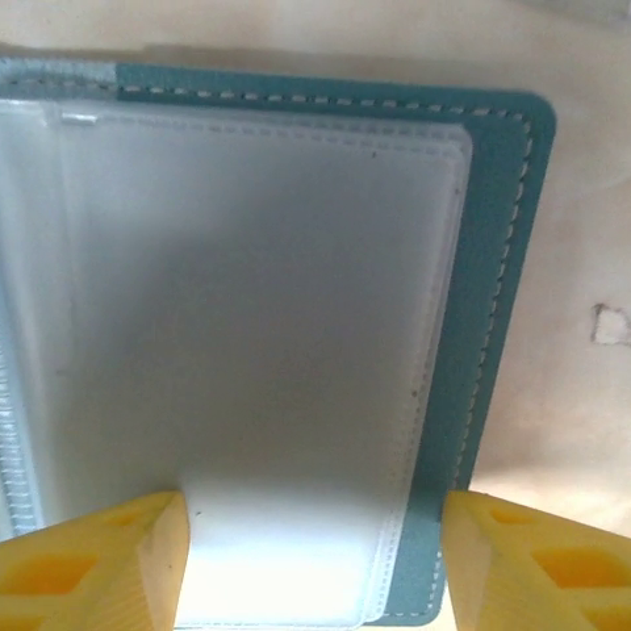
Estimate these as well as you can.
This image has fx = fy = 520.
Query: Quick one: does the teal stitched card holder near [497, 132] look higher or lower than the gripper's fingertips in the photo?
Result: In the photo, the teal stitched card holder near [497, 132] appears higher than the gripper's fingertips.
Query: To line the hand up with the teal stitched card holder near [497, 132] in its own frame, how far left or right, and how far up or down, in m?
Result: Move the gripper 0.027 metres right and 0.065 metres up.
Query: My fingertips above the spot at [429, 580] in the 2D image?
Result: Yes.
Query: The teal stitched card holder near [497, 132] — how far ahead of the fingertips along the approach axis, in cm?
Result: The teal stitched card holder near [497, 132]: 1.1 centimetres.
